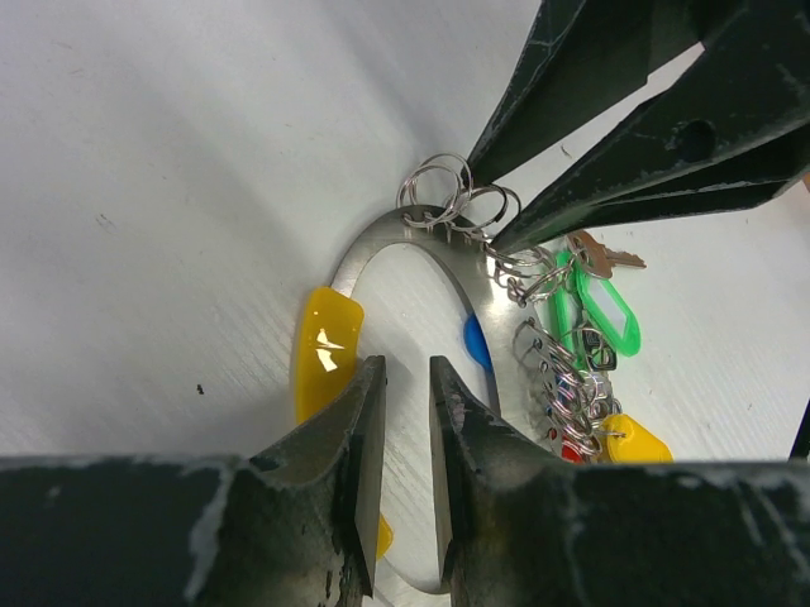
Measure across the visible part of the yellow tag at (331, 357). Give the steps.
Real size: about 1.7 cm
Edge pixels: (298, 352), (354, 362)
Size in pixels = sqrt((354 - 298)^2 + (362 - 352)^2) = 57 px
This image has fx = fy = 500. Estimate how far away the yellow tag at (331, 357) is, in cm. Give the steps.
Depth = focal length * real size / size in pixels = 500 * 1.7 / 57 = 14.9 cm
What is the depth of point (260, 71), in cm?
14.8
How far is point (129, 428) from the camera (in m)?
0.12
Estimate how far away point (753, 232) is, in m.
0.28
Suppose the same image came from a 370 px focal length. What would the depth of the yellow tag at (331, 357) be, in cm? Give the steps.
Depth = focal length * real size / size in pixels = 370 * 1.7 / 57 = 11.0 cm
